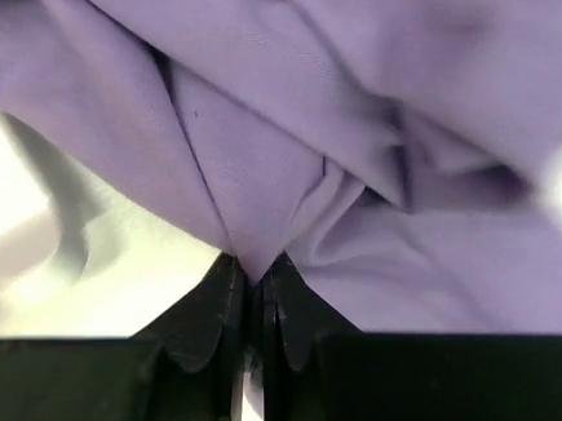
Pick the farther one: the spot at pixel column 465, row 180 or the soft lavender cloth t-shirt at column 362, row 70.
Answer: the spot at pixel column 465, row 180
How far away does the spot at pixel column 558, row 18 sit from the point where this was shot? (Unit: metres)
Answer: 0.158m
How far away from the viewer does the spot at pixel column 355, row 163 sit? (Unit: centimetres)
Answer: 15.2cm
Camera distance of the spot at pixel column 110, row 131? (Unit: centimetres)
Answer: 14.7cm
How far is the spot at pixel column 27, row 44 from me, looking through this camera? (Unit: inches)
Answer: 5.5in
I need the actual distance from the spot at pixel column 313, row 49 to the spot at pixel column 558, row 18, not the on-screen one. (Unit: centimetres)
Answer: 7.9cm
